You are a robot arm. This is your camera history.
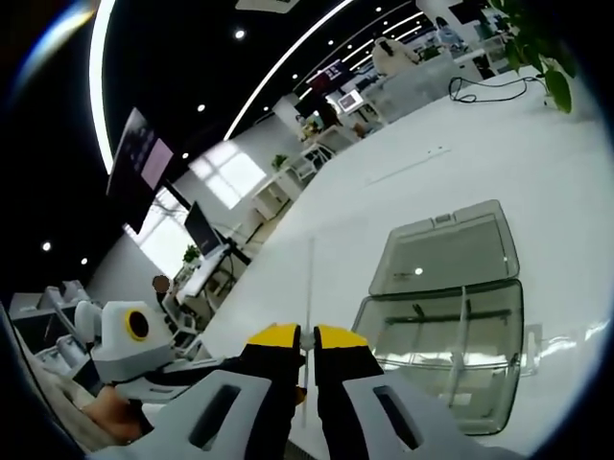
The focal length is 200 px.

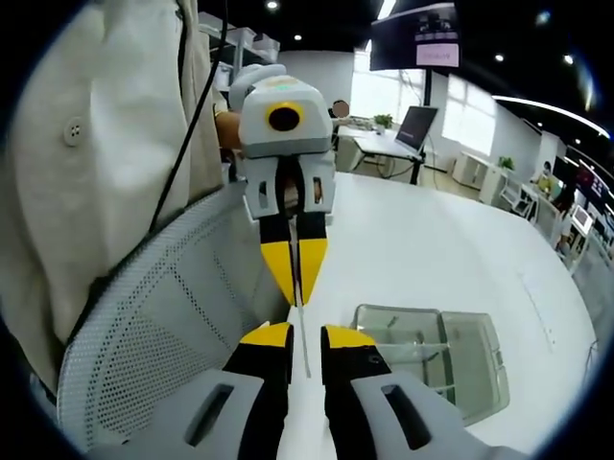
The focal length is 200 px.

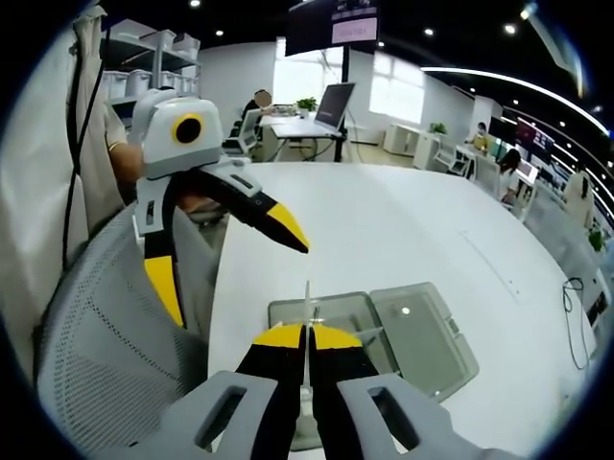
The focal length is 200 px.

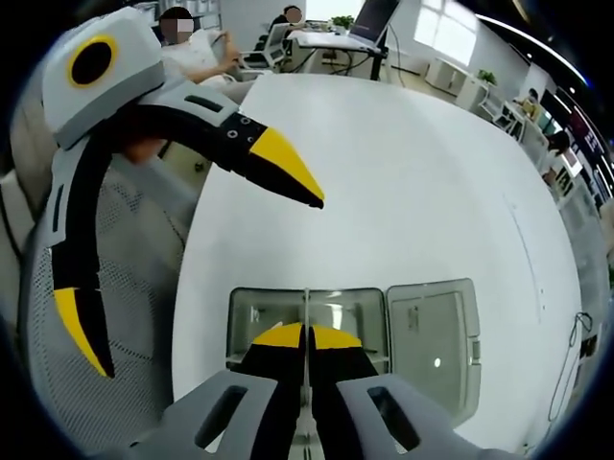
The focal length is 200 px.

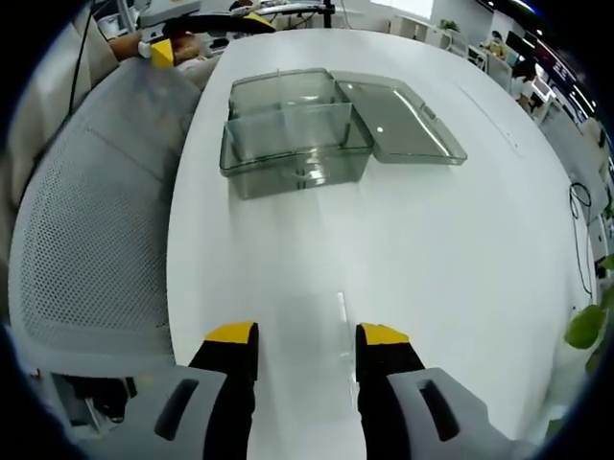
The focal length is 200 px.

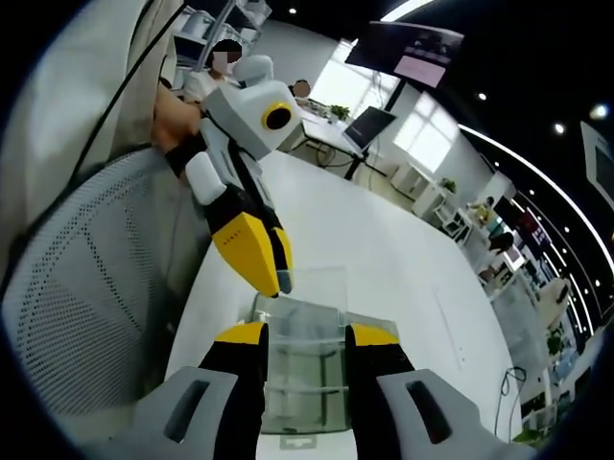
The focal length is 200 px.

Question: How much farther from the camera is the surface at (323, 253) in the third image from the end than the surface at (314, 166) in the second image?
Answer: 4 cm

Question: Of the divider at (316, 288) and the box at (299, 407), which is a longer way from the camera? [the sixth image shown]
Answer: the box

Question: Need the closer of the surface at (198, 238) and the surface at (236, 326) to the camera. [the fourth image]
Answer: the surface at (236, 326)

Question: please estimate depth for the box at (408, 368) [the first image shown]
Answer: 15 cm

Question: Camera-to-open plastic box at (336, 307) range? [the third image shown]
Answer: 24 cm

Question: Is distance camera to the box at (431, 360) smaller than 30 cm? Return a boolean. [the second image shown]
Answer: true

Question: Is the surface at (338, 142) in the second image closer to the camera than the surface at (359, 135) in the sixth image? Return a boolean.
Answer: false

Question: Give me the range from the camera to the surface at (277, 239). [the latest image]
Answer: 15 cm

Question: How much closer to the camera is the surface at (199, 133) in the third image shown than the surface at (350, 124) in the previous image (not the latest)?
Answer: 3 cm

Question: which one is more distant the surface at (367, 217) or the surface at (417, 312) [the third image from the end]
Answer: the surface at (367, 217)

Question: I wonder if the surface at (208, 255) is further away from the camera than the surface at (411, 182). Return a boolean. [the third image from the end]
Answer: false

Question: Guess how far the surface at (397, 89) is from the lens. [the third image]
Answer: 367 cm

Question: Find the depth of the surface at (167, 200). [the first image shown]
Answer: 401 cm

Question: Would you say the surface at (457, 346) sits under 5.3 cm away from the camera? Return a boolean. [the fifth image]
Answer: false

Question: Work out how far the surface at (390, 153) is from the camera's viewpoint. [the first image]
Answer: 58 cm

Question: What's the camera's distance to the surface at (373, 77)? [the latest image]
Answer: 345 cm

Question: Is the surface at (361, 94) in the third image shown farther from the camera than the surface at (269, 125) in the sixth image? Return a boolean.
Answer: true

